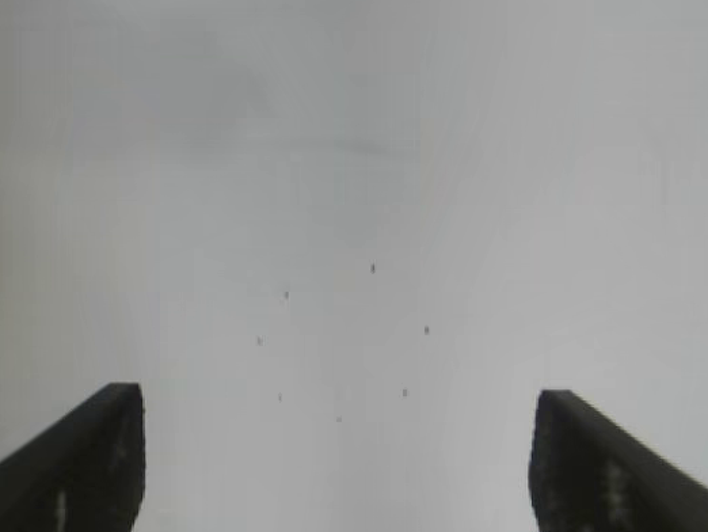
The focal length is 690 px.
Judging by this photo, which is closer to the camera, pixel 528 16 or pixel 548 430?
pixel 548 430

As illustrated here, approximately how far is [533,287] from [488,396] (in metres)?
0.062

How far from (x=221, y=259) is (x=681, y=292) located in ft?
0.790

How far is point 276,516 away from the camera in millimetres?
354

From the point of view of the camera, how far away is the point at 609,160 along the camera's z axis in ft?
1.212

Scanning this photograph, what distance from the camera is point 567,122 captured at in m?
0.367

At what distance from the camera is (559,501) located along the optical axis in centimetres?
11.1

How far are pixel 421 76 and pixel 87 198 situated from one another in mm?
181

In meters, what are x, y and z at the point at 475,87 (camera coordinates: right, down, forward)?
(0.063, -0.093, 0.362)

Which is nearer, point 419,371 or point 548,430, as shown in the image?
point 548,430

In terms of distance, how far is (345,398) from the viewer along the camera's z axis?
0.356 metres

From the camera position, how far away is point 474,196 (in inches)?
14.27

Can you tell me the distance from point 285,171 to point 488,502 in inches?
7.84

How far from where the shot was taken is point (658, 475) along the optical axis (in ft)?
0.306

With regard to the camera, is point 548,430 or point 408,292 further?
point 408,292

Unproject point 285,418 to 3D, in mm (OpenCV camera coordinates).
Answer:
(-35, 77, 354)

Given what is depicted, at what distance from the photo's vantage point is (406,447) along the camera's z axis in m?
0.359

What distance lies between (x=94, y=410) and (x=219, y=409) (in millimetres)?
252

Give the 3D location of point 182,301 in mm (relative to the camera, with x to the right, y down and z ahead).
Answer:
(-87, 18, 351)

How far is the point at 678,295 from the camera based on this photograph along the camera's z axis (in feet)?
1.224

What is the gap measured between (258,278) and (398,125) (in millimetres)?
107
